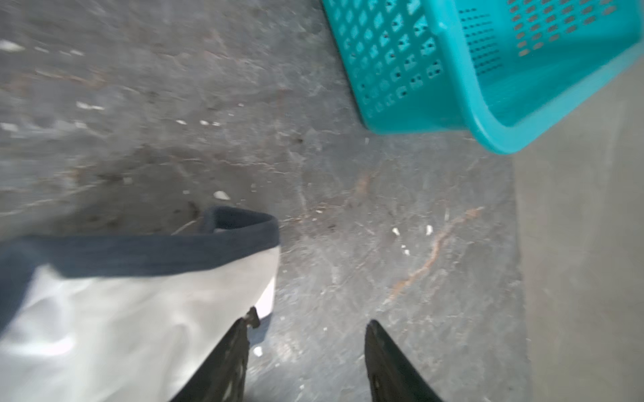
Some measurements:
What is the depth value of point [574, 304], in cm?
=> I'd say 36.8 centimeters.
what is distance of point [436, 164] to the camera
Give it in cm.
=> It's roughly 24.4 centimeters from the lens.
Which of point [343, 40] or point [494, 230] is the shorter distance from the camera?
=> Should be point [343, 40].
Point [75, 372] and point [462, 171]: which one is nearer to the camera?
=> It's point [75, 372].
Could you estimate how far point [325, 235] is from the camera, in cm?
=> 18.3 centimeters.
